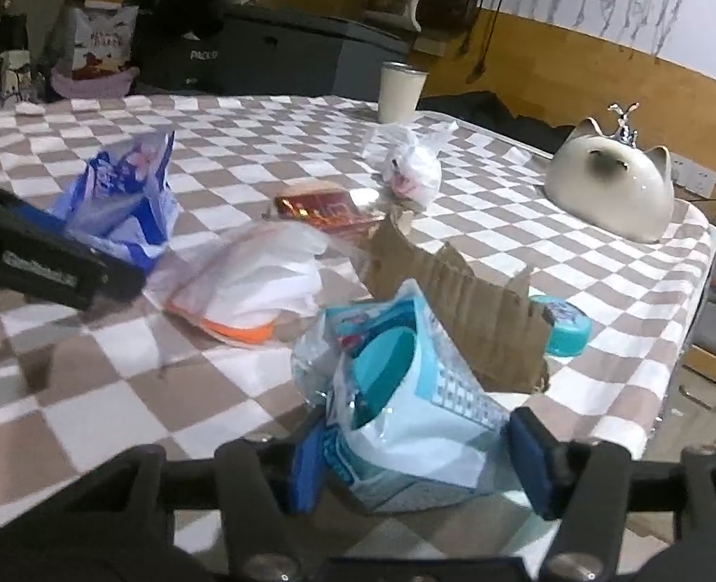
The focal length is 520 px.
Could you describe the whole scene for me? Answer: A table with a checkered cloth is littered with crumpled wrappers, plastic bags and torn cardboard, and a gripper in front is holding one of the packages. A pale cup and a shiny cream ornament with cat-like ears stand toward the far side. Behind the table are a dark container and a wall that is white above and yellowish-brown below.
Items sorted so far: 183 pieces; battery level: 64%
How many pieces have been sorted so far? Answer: So far, 183 pieces have been sorted.
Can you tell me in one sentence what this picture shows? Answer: A gripper holds a crumpled light blue plastic package above a checkered table scattered with wrappers, plastic bags and a torn piece of cardboard.
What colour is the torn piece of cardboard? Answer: Brown
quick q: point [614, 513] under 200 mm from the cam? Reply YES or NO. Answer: YES
